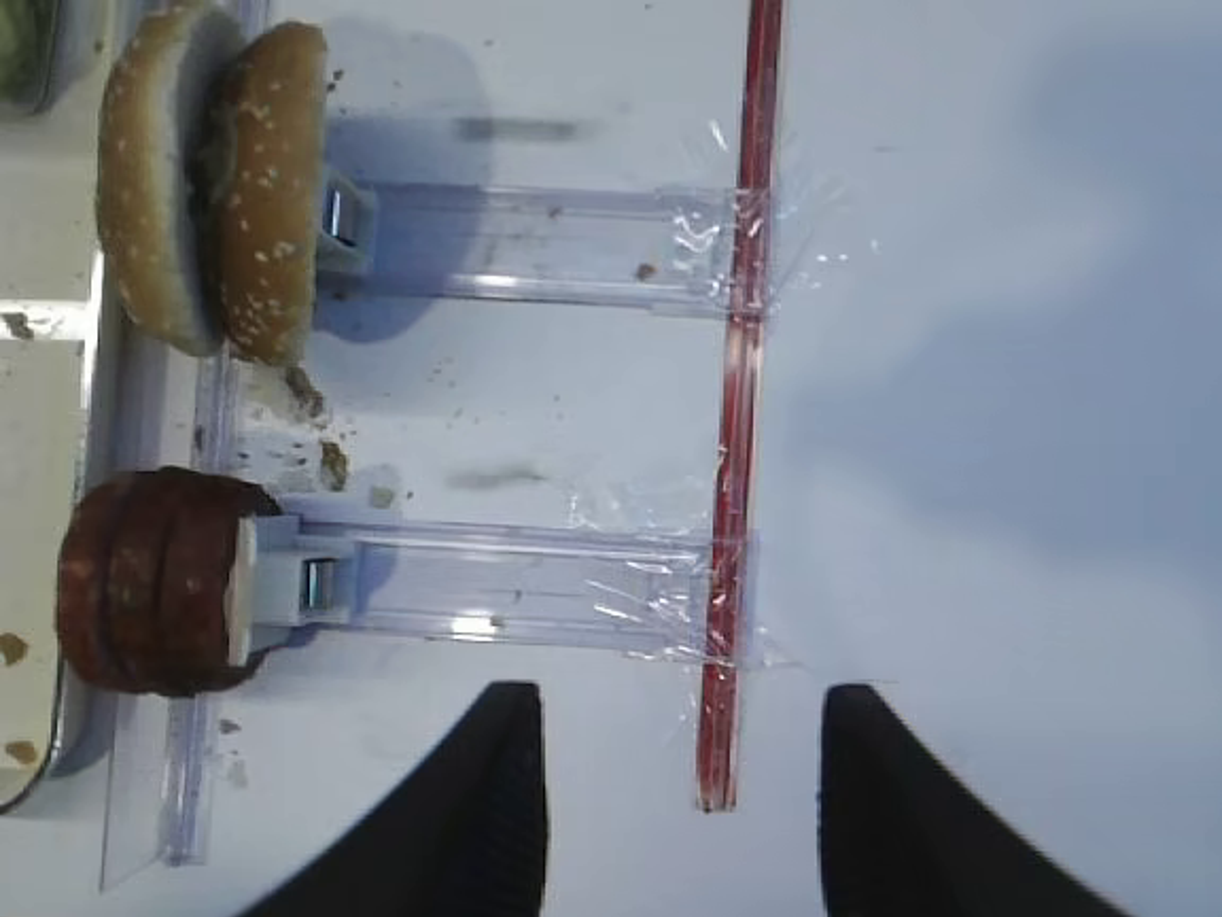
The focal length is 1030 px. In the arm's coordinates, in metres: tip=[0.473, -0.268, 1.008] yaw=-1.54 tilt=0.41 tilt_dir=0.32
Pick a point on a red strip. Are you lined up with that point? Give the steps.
Red strip: pixel (718, 716)
Where the gripper would land: (760, 594)
Error right in the image ≈ -0.013 m
Error up in the image ≈ -0.037 m
Image right, in the arm's axes = (cos(yaw), sin(yaw)) = (cos(-1.54), sin(-1.54)) = (0.031, -1.000)
Image up, in the arm's axes = (-sin(yaw), cos(yaw)) = (1.000, 0.031)
Move = error right × image right + error up × image up = -0.013 × (0.031, -1.000) + (-0.037) × (1.000, 0.031) = (-0.037, 0.012) m
New position = tip + move = (0.473, -0.268) + (-0.037, 0.012) = (0.436, -0.256) m
Distance to move = √((-0.037)² + 0.012²) = 0.039 m
Lined up (within 0.02 m)? 0.039 ≥ 0.02, so no
